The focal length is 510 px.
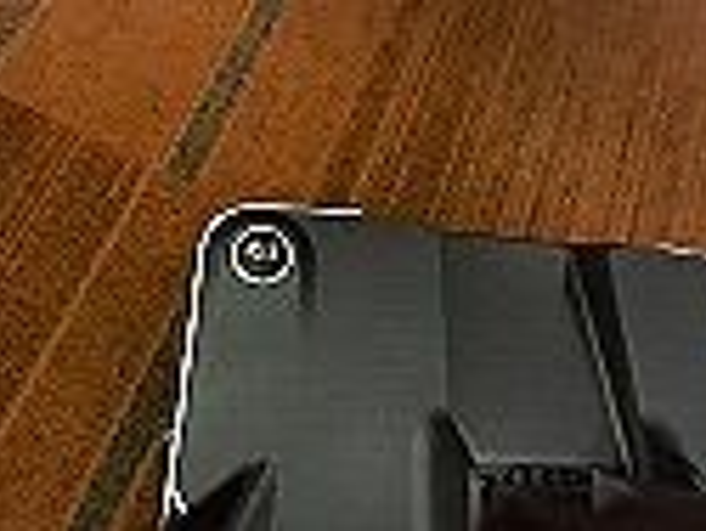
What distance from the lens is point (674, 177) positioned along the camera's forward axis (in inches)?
37.43

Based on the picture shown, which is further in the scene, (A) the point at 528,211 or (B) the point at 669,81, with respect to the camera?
(B) the point at 669,81

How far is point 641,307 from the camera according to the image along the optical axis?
52.9 cm

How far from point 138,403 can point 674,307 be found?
2.102 ft

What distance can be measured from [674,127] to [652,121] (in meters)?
0.051

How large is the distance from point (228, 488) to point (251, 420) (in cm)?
31.3

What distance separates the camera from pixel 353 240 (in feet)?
1.558

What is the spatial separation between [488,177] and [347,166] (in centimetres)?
24.2

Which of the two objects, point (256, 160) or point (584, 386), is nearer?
point (584, 386)

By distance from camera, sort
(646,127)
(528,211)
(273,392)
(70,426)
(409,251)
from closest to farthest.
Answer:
(273,392)
(409,251)
(70,426)
(528,211)
(646,127)

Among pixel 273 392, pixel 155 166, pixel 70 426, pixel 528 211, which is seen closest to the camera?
pixel 273 392

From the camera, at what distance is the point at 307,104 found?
0.817m

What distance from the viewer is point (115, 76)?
760mm

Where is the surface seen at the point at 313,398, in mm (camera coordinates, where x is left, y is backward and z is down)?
(33, -431, 112)

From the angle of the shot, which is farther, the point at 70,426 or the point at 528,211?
the point at 528,211

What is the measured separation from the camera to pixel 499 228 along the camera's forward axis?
842mm

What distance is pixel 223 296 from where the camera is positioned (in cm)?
43.8

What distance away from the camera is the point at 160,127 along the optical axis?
756 mm

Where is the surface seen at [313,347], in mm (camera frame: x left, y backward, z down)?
(34, -441, 71)

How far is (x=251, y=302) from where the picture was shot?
440mm

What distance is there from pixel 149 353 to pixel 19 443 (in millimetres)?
180

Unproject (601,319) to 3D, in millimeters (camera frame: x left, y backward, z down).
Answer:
(-256, -529, 55)

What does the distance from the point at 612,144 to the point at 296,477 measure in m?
0.836
